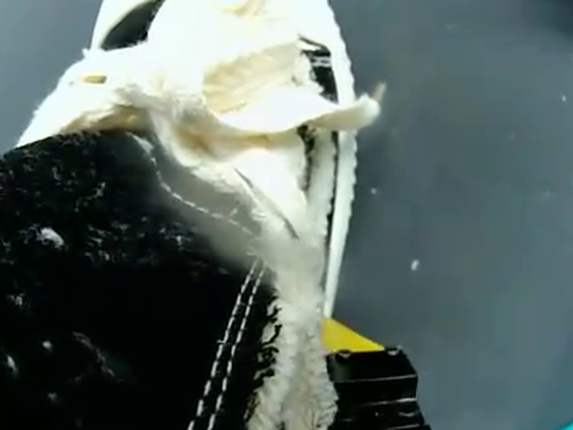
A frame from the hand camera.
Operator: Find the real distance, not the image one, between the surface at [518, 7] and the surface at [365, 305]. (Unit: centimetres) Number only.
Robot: 17.7
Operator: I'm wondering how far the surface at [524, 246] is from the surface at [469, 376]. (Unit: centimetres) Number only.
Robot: 8.0
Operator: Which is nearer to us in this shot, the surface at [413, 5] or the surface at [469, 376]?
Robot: surface at [413, 5]
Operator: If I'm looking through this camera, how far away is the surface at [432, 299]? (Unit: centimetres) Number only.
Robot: 14.8
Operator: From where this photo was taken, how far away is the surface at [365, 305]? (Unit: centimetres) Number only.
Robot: 14.9
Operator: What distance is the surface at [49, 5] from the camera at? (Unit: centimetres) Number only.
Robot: 12.6
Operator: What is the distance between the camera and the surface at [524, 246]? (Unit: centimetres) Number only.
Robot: 14.3
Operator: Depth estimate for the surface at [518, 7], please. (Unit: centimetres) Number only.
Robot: 12.2
